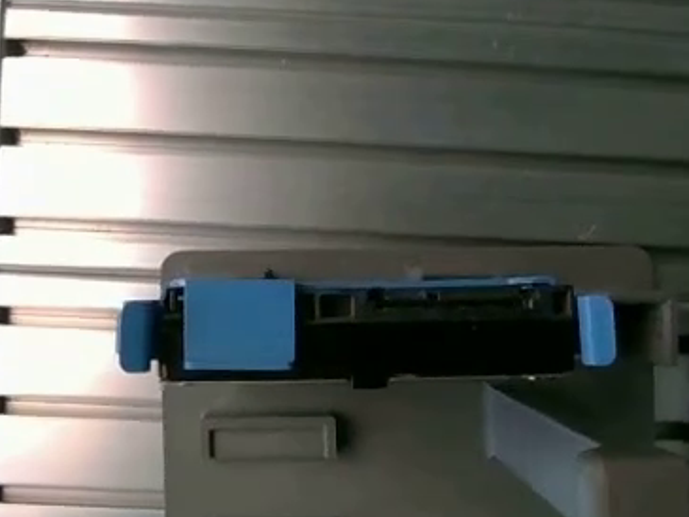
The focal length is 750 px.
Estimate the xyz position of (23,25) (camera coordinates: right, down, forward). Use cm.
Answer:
(-14.3, -10.4, 33.0)

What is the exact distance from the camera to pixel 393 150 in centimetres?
33.8

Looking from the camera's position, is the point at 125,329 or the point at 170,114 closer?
the point at 125,329

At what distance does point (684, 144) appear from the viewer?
1.130ft

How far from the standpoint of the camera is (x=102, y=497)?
0.326 meters

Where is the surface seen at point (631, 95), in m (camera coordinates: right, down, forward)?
(0.130, -0.074, 0.344)

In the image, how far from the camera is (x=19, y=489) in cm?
32.5

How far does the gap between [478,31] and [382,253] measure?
11.0cm

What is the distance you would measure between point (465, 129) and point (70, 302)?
193 mm

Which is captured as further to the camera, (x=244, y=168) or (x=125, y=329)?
(x=244, y=168)

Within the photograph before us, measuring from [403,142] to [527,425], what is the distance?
0.136 metres

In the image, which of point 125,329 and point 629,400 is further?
point 629,400

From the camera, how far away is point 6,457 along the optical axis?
1.062ft

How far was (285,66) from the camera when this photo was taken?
1.103 feet

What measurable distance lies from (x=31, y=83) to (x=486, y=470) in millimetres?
265

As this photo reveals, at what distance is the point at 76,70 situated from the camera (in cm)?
33.1

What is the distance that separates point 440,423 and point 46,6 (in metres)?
0.255

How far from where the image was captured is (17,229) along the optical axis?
33.2cm

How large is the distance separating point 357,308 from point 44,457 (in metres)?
0.213

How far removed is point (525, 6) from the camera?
13.48 inches

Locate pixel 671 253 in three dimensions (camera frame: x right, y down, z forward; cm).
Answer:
(14.9, -0.2, 34.4)
